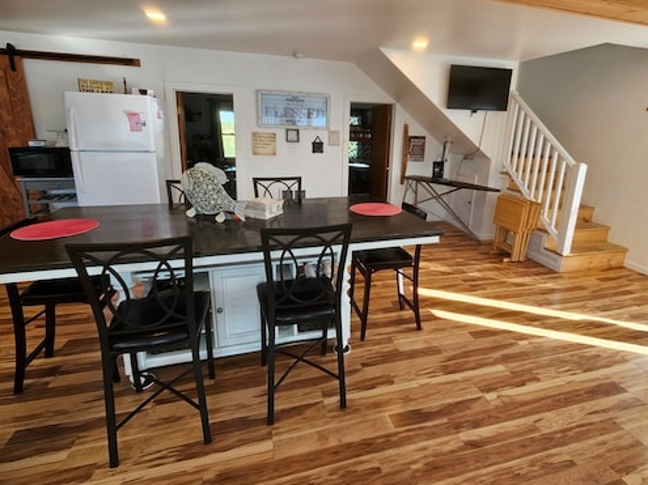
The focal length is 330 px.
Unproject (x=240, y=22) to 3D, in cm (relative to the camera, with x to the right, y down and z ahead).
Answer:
(-72, -194, 284)

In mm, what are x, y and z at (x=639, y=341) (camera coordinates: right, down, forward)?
(2325, 723, 2340)

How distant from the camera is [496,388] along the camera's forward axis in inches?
77.0

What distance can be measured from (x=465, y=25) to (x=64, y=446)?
377cm

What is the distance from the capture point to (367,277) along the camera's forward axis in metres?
2.38

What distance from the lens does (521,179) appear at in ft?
12.5

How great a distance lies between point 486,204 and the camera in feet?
14.4

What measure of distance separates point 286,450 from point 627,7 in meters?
2.58

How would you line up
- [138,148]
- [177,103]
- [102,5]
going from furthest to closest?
[177,103]
[138,148]
[102,5]

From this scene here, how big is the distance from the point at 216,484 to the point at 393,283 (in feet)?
7.38

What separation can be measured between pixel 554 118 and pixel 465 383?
4170mm

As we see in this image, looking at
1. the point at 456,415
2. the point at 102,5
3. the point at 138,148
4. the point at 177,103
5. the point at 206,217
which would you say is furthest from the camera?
the point at 177,103

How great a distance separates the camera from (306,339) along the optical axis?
2206 millimetres

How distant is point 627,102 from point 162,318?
4930mm

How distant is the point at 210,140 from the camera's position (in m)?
6.70

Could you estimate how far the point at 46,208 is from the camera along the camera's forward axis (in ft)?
12.9

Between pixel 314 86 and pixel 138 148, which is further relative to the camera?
pixel 314 86

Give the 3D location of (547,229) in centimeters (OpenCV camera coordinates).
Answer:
(252, -16, 355)

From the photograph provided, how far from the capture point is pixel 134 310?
5.45ft

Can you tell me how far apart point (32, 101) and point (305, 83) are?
10.1 ft

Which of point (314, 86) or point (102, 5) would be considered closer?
point (102, 5)

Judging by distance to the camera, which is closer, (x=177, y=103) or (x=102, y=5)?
(x=102, y=5)

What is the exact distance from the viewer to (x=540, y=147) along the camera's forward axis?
3.49 meters
